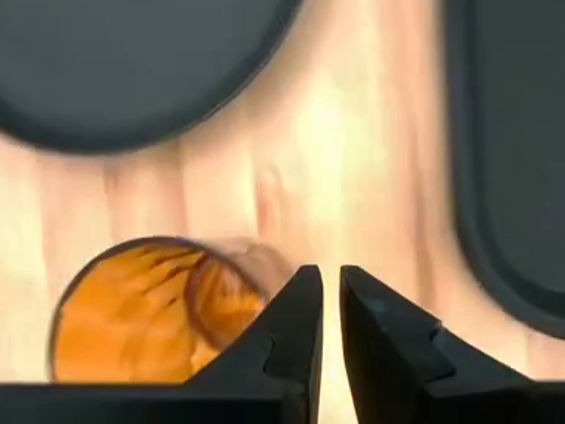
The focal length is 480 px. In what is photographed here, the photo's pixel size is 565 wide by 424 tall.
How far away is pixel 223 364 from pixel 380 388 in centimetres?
2.9

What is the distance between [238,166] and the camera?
0.895ft

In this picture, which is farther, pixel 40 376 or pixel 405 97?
pixel 40 376

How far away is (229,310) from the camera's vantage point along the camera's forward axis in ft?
0.891

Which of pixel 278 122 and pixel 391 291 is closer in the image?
pixel 391 291

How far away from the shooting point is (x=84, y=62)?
279 mm

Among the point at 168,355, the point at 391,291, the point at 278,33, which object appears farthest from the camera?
the point at 168,355

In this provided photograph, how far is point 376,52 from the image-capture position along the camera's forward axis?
10.07 inches

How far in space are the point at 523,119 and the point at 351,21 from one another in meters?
0.105

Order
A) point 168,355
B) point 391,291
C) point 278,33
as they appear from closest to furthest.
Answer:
point 391,291, point 278,33, point 168,355

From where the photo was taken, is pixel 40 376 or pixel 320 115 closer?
pixel 320 115

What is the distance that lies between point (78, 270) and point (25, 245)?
0.039 m

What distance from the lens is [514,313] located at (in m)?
0.234

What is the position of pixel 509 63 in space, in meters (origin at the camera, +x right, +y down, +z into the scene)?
(0.119, -0.078, 0.244)

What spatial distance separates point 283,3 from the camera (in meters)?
0.246

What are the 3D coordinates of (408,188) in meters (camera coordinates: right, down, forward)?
(0.069, -0.013, 0.257)

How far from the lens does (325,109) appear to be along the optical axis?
26.3cm

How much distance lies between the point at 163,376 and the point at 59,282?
89mm

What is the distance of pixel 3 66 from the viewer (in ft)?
0.916

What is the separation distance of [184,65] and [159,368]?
0.172 meters

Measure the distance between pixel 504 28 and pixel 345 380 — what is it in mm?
210

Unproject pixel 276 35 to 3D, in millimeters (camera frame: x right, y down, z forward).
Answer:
(-3, -90, 240)

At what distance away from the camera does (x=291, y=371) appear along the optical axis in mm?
64
